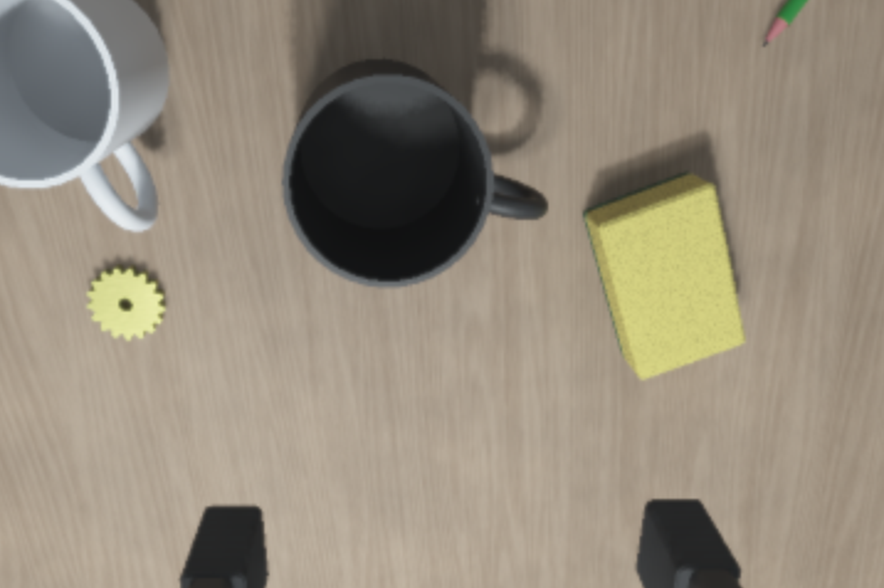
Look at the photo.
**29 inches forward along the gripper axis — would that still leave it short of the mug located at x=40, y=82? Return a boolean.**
false

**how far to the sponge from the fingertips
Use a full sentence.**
The straight-line distance between the gripper tips and the sponge is 13.2 inches.

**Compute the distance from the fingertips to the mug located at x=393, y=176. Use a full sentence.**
The mug located at x=393, y=176 lies roughly 12.9 inches from the fingertips.

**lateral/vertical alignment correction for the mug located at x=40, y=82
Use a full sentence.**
In the wrist camera view, aligning the jaws with the mug located at x=40, y=82 takes a move of 7.4 inches to the left and 1.8 inches up.

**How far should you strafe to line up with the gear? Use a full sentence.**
The left/right gap between the gripper fingers and the gear measures 6.2 inches to the left.

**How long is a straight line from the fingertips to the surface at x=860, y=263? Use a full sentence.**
The distance separating the surface at x=860, y=263 from the fingertips is 17.4 inches.

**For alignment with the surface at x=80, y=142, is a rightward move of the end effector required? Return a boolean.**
false

